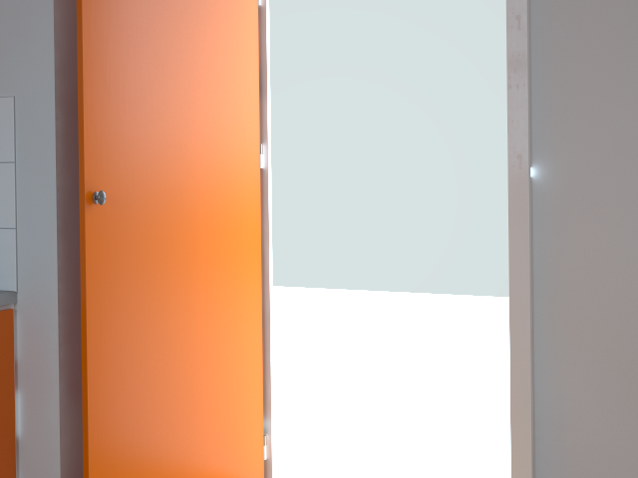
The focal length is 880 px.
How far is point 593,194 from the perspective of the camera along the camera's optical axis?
2725mm

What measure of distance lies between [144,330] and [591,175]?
1.43 m

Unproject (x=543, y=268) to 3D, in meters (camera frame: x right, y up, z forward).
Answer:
(0.71, -0.09, 2.80)

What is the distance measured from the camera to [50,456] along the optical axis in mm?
2479

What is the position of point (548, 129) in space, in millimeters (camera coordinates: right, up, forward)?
(718, 342, 2763)

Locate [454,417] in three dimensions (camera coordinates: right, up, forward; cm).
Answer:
(125, -165, 832)

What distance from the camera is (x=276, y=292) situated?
56.1 feet

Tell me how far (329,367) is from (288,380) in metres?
0.78

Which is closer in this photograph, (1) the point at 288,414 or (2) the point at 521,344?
(2) the point at 521,344

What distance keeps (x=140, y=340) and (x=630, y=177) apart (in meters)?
1.54

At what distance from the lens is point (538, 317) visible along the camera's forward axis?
2820mm

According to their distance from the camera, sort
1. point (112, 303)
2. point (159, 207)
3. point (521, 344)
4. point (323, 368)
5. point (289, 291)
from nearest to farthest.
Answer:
point (112, 303) → point (159, 207) → point (521, 344) → point (323, 368) → point (289, 291)

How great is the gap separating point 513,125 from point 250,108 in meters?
0.90

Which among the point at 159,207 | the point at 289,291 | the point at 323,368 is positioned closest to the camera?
the point at 159,207

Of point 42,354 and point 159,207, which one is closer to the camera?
point 42,354

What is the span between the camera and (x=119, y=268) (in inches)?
97.8

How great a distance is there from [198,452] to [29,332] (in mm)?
702

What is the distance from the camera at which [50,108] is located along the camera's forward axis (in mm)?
2400

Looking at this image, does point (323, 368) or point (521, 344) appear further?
point (323, 368)

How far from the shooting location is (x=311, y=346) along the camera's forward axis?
11768mm

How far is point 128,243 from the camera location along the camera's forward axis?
2514 mm

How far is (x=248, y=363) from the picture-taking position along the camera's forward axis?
10.1ft

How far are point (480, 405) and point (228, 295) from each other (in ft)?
20.4
